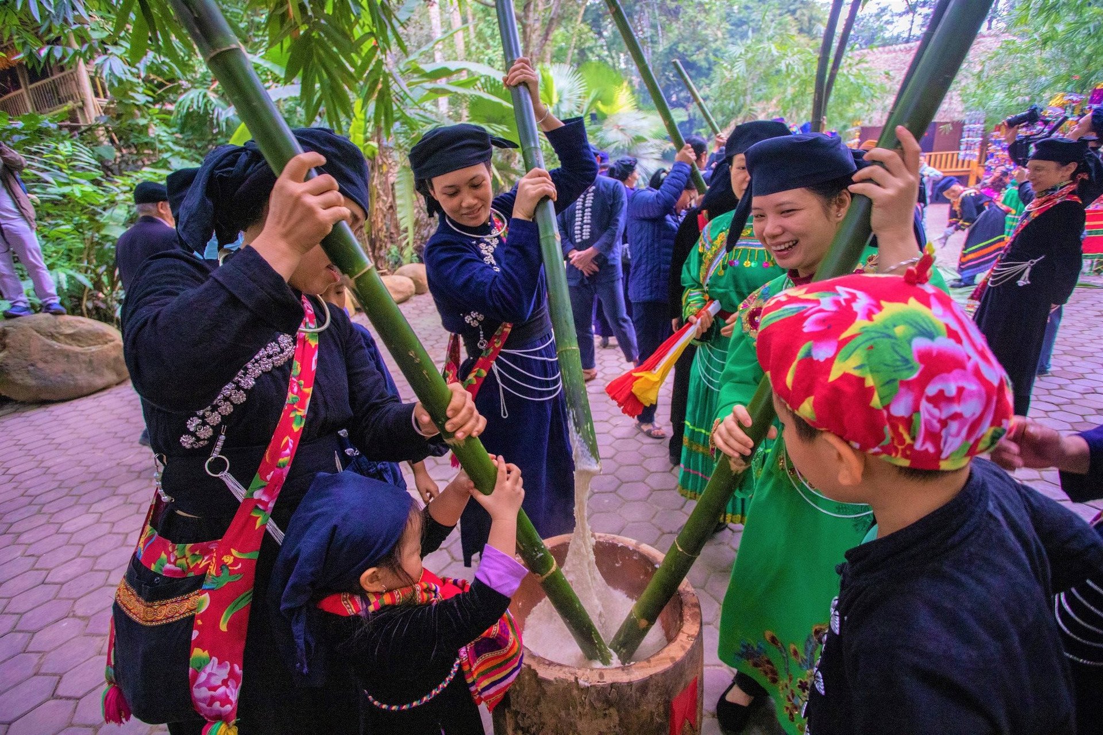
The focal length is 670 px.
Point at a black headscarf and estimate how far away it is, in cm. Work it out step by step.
Position in the image: (330, 557)
Edges: (284, 659), (370, 478)
Apparent size = √((370 - 284)² + (659 - 478)²) = 200 px
Physical size ≈ 31.3 cm
Depth = focal length × physical size / apparent size = 670 × 31.3 / 200 = 104.9 cm
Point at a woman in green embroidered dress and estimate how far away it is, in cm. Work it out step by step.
Position in the image: (731, 292)
Edges: (691, 497), (744, 123)
Apparent size = √((744 - 691)² + (497 - 123)²) = 378 px
Physical size ≈ 115.7 cm
Depth = focal length × physical size / apparent size = 670 × 115.7 / 378 = 205.1 cm
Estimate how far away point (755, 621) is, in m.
1.459
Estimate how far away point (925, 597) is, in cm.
80.6
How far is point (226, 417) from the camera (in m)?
1.065
